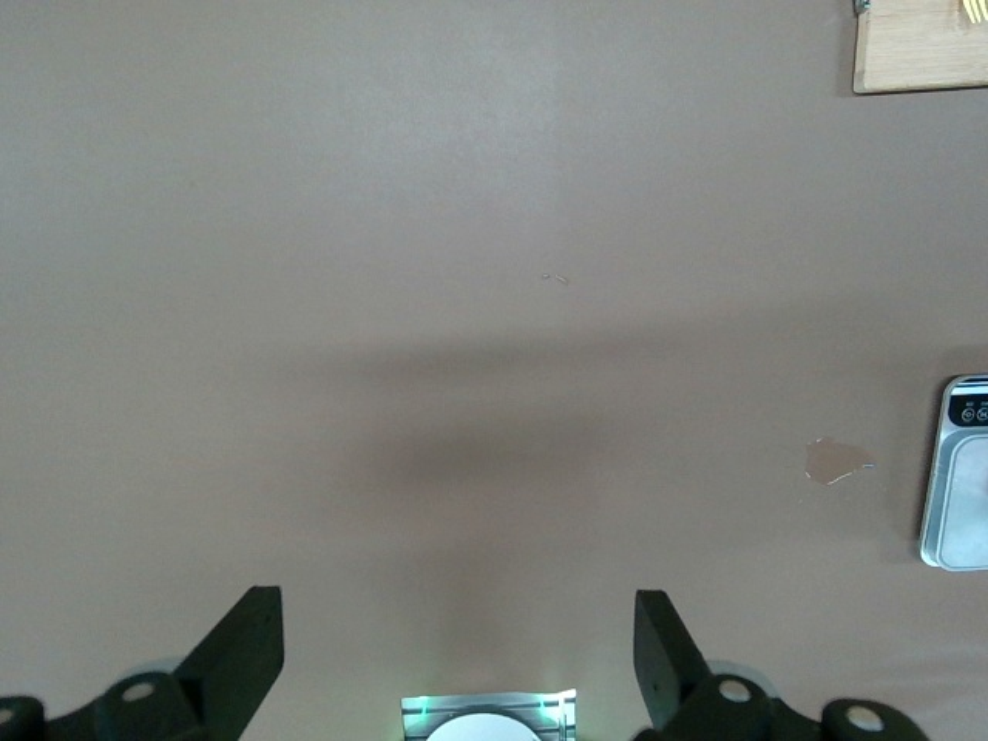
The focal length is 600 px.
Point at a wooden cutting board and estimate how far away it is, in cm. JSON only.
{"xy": [917, 45], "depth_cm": 49.0}
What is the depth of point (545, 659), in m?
0.653
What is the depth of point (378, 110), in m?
0.502
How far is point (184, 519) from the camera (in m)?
0.601
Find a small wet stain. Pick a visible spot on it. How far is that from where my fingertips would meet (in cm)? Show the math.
Where the fingertips would meet: pixel (461, 603), depth ≈ 16.4 cm
Small wet stain: pixel (831, 462), depth ≈ 59.5 cm
Forward = object depth - fingertip depth = 59.5 - 16.4 = 43.1 cm
Right of the fingertips ≈ 34.3 cm
Down from the fingertips ≈ 2.3 cm
Total distance = √(forward² + right² + down²) = √(43.1² + 34.3² + 2.3²) = 55.1 cm
